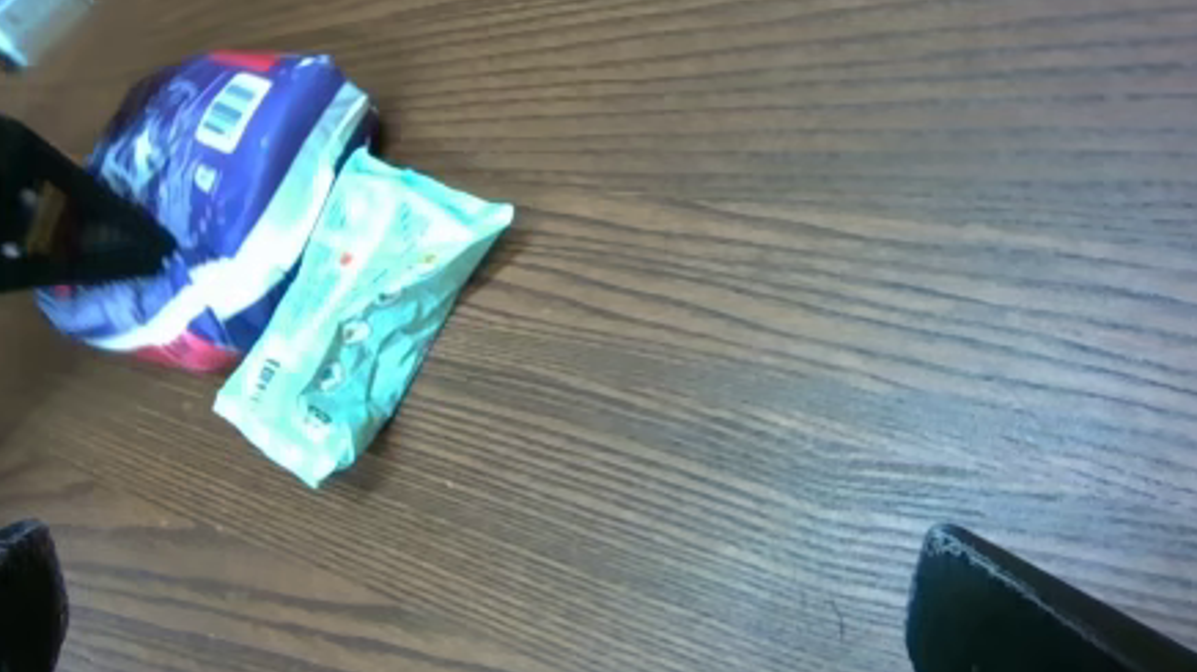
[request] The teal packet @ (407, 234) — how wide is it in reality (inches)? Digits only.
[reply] 2.2
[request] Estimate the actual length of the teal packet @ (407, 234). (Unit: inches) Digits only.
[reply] 4.7
